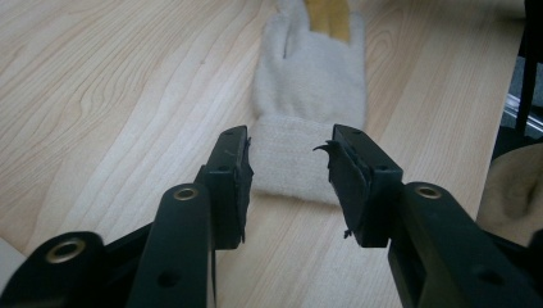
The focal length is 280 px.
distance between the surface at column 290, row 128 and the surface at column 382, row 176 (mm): 112
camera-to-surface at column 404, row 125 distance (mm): 219
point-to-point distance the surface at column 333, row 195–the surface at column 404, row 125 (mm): 92
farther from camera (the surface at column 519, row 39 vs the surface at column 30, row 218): surface at column 519, row 39
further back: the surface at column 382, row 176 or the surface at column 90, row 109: surface at column 90, row 109
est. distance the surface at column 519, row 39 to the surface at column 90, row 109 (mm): 401
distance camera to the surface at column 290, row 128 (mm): 184
